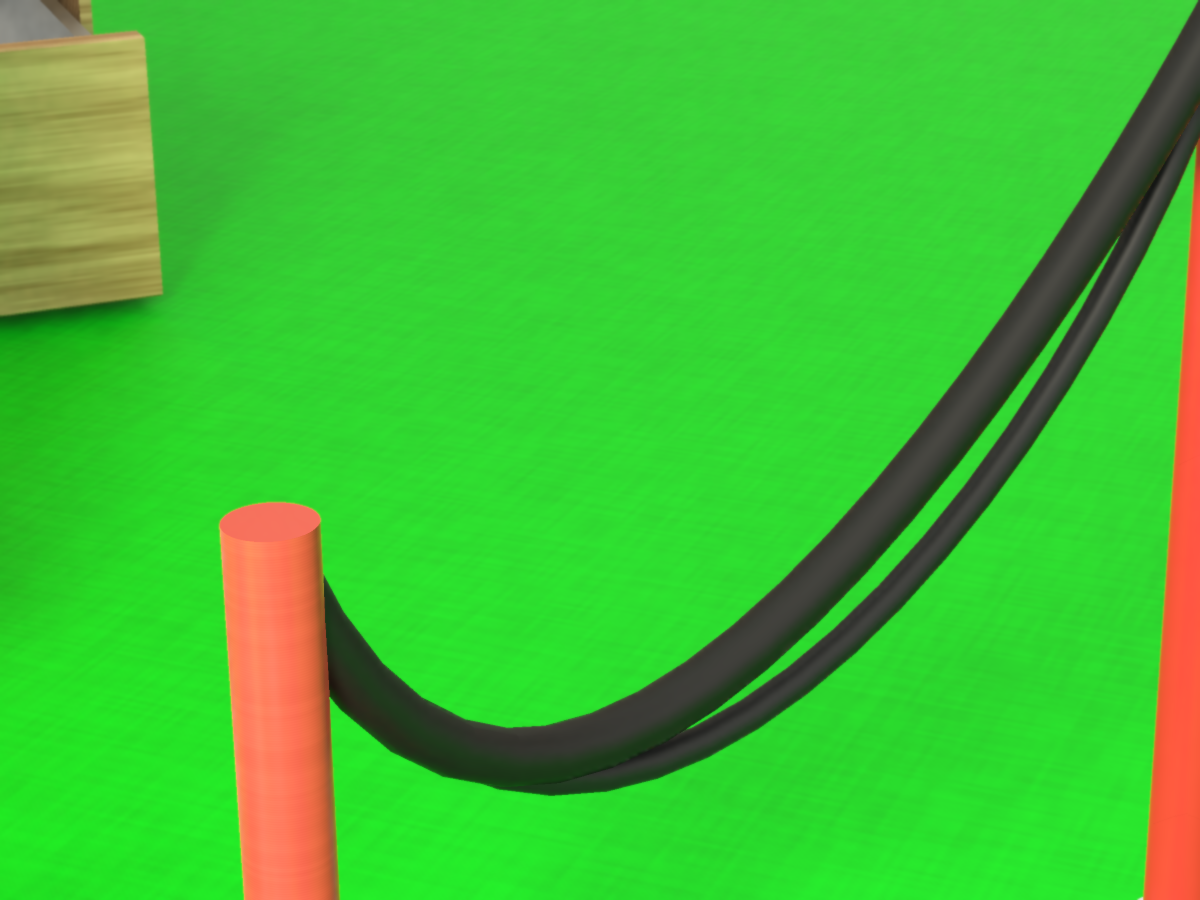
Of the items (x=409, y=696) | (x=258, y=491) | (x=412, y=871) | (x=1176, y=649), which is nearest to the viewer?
(x=409, y=696)

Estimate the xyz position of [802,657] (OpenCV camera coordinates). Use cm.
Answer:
(4.4, 4.5, 61.0)

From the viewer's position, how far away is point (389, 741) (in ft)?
1.756

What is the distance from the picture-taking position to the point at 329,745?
20.52 inches

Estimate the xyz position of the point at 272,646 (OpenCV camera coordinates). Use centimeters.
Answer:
(-5.9, 3.5, 50.6)

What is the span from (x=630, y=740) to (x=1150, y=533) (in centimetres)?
50.4

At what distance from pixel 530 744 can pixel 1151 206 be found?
0.195 m

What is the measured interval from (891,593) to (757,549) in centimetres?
41.0

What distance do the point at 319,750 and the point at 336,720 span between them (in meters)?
0.390

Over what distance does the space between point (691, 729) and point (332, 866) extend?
97 millimetres

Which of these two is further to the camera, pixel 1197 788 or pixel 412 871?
pixel 412 871

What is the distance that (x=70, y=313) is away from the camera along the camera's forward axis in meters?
1.281

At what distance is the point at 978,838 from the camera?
83.1 centimetres

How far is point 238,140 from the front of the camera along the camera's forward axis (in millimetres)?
1549

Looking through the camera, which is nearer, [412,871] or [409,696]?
[409,696]

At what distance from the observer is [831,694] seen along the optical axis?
3.014 feet

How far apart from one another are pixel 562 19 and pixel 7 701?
38.28 inches

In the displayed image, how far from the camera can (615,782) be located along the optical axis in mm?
578

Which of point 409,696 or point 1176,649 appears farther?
point 1176,649

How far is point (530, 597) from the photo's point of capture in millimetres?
991

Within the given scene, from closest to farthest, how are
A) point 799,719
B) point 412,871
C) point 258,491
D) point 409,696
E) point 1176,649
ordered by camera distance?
point 409,696 → point 1176,649 → point 412,871 → point 799,719 → point 258,491

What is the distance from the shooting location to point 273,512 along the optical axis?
51.1 centimetres

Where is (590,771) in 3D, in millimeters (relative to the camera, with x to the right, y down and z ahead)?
(-2, 65, 570)
